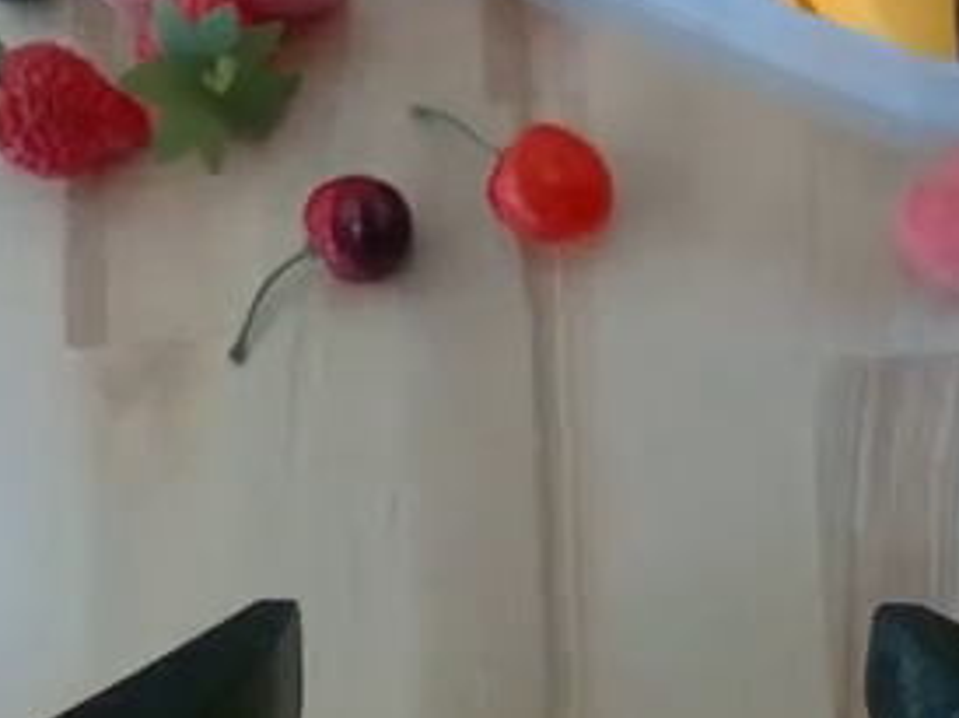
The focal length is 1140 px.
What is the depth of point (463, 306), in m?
0.250
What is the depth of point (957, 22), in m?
0.224
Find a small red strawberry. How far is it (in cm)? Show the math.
Pixel: (54, 110)
Opposite edges: (4, 156), (54, 44)
Apparent span = sqrt((54 - 4)**2 + (156 - 44)**2) = 123 px
True span ~ 2.8 cm
Depth = focal length * true span / apparent span = 1140 * 2.8 / 123 = 26.0 cm
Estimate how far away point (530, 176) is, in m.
0.229
